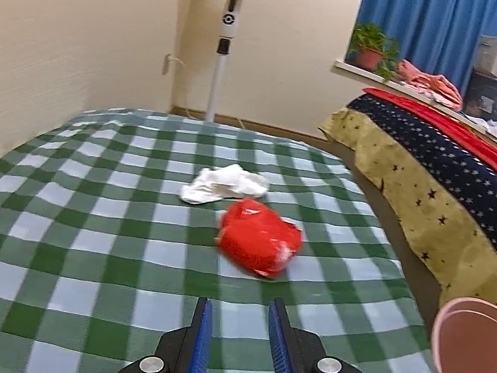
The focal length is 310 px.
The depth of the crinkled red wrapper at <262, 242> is 254 mm.
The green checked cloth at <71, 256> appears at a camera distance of 215 mm.
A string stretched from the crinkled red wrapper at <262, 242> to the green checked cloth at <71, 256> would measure 154 mm.
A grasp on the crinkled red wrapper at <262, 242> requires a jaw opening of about 69 mm.
